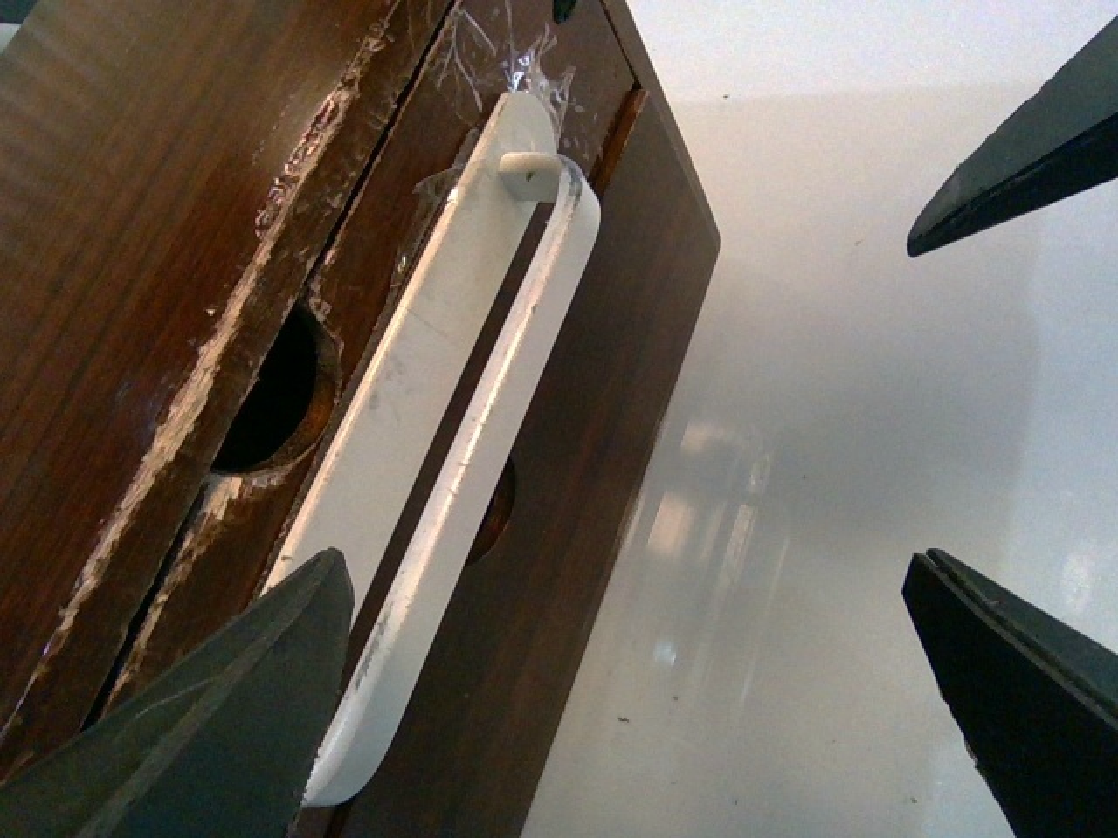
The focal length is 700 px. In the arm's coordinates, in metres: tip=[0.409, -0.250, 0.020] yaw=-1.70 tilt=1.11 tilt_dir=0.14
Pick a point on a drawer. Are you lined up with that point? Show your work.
Drawer: at (378, 262)
Where the gripper would land if it went straight down: (827, 725)
Error right in the picture ≈ -0.058 m
Error up in the picture ≈ 0.084 m
Picture right, in the arm's axes = (cos(yaw), sin(yaw)) = (cos(-1.70), sin(-1.70)) = (-0.129, -0.992)
Picture up, in the arm's axes = (-sin(yaw), cos(yaw)) = (0.992, -0.129)
Move = error right · picture right + error up · picture up = -0.058 · (-0.129, -0.992) + 0.084 · (0.992, -0.129) = (0.091, 0.047) m
New position = tip + move = (0.409, -0.250) + (0.091, 0.047) = (0.500, -0.203) m
Length of the move = √(0.091² + 0.047²) = 0.102 m
Lined up (within 0.02 m)? 0.102 ≥ 0.02, so no
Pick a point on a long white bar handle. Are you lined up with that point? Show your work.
Long white bar handle: at (460, 437)
Where the gripper would land if it went straight down: (827, 725)
Error right in the picture ≈ -0.044 m
Error up in the picture ≈ 0.044 m
Picture right, in the arm's axes = (cos(yaw), sin(yaw)) = (cos(-1.70), sin(-1.70)) = (-0.129, -0.992)
Picture up, in the arm's axes = (-sin(yaw), cos(yaw)) = (0.992, -0.129)
Move = error right · picture right + error up · picture up = -0.044 · (-0.129, -0.992) + 0.044 · (0.992, -0.129) = (0.049, 0.038) m
New position = tip + move = (0.409, -0.250) + (0.049, 0.038) = (0.458, -0.212) m
Length of the move = √(0.049² + 0.038²) = 0.062 m
Lined up (within 0.02 m)? 0.062 ≥ 0.02, so no
